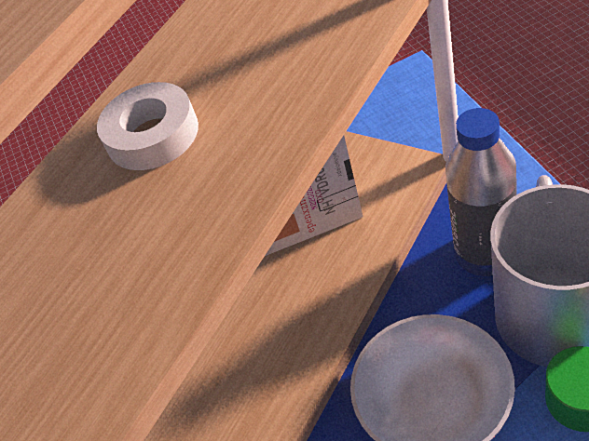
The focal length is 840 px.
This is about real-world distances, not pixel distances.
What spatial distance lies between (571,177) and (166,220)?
1.276m

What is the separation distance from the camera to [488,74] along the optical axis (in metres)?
1.851

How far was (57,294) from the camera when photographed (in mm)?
488

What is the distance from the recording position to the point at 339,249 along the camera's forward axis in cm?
71.5

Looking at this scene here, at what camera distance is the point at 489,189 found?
0.607 metres

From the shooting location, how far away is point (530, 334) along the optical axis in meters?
0.602

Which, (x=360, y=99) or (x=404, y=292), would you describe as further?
(x=404, y=292)

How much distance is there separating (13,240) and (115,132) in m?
0.093

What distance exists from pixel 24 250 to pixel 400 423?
0.967 ft

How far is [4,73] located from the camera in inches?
11.74

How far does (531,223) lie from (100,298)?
0.329 m

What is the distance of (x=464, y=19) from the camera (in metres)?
1.990

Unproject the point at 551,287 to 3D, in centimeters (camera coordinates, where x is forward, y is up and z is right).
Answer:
(54.9, -4.4, 16.8)

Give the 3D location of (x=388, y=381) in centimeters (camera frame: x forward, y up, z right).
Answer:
(63.9, -12.3, 7.1)

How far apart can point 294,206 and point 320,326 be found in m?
0.183

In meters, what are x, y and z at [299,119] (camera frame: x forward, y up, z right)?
(0.539, 0.065, 0.003)

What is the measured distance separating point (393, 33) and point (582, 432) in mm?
308

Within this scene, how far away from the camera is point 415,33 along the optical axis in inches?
78.45

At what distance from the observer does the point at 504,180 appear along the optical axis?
1.993ft
